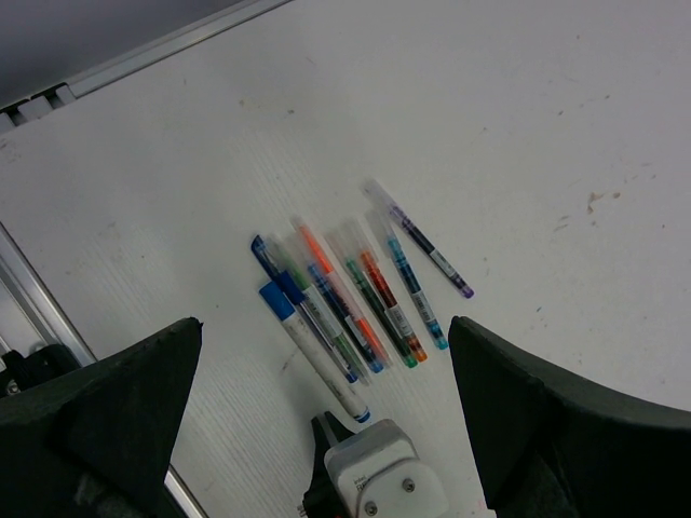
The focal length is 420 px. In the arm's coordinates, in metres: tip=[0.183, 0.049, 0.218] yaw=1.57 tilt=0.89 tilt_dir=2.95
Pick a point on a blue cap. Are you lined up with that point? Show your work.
Blue cap: pixel (272, 294)
Going straight down, the gripper lands at: (282, 297)
Error right in the image ≈ -0.008 m
Error up in the image ≈ 0.002 m
Image right, in the arm's axes = (cos(yaw), sin(yaw)) = (cos(1.57), sin(1.57)) = (0.001, 1.000)
Image up, in the arm's axes = (-sin(yaw), cos(yaw)) = (-1.000, 0.001)
Move = error right × image right + error up × image up = -0.008 × (0.001, 1.000) + 0.002 × (-1.000, 0.001) = (-0.002, -0.008) m
New position = tip + move = (0.183, 0.049) + (-0.002, -0.008) = (0.181, 0.041) m
Length of the move = √((-0.002)² + (-0.008)²) = 0.008 m
Lined up (within 0.02 m)? 0.008 < 0.02, so yes
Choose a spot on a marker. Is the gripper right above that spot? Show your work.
Marker: pixel (375, 191)
Going straight down, the gripper lands at: (282, 297)
Error right in the image ≈ 0.082 m
Error up in the image ≈ 0.092 m
Image right, in the arm's axes = (cos(yaw), sin(yaw)) = (cos(1.57), sin(1.57)) = (0.001, 1.000)
Image up, in the arm's axes = (-sin(yaw), cos(yaw)) = (-1.000, 0.001)
Move = error right × image right + error up × image up = 0.082 × (0.001, 1.000) + 0.092 × (-1.000, 0.001) = (-0.092, 0.082) m
New position = tip + move = (0.183, 0.049) + (-0.092, 0.082) = (0.091, 0.131) m
Length of the move = √((-0.092)² + 0.082²) = 0.123 m
Lined up (within 0.02 m)? 0.123 ≥ 0.02, so no
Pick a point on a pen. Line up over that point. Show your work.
Pen: pixel (380, 223)
Going straight down, the gripper lands at: (282, 297)
Error right in the image ≈ 0.087 m
Error up in the image ≈ 0.063 m
Image right, in the arm's axes = (cos(yaw), sin(yaw)) = (cos(1.57), sin(1.57)) = (0.001, 1.000)
Image up, in the arm's axes = (-sin(yaw), cos(yaw)) = (-1.000, 0.001)
Move = error right × image right + error up × image up = 0.087 × (0.001, 1.000) + 0.063 × (-1.000, 0.001) = (-0.063, 0.087) m
New position = tip + move = (0.183, 0.049) + (-0.063, 0.087) = (0.120, 0.136) m
Length of the move = √((-0.063)² + 0.087²) = 0.107 m
Lined up already (within 0.02 m)? 0.107 ≥ 0.02, so no
